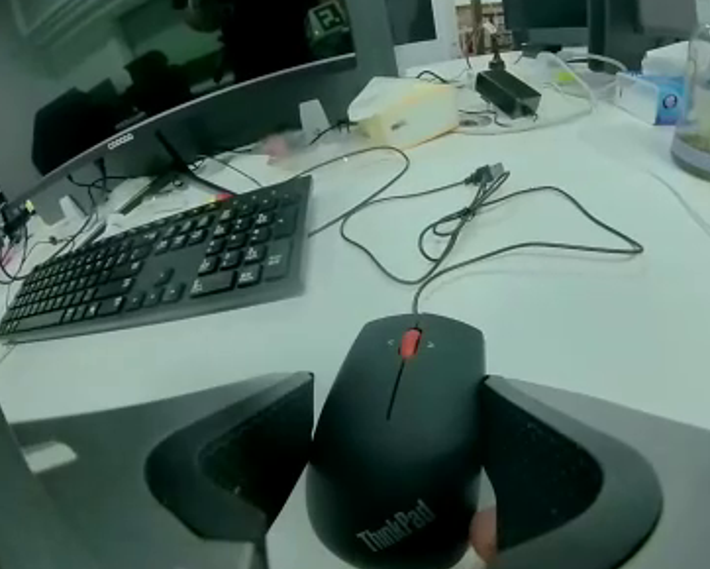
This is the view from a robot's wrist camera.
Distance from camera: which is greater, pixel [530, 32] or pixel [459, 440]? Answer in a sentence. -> My answer is pixel [530, 32].
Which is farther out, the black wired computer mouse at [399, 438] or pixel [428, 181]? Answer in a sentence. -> Pixel [428, 181] is further.
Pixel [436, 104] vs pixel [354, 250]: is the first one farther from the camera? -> yes
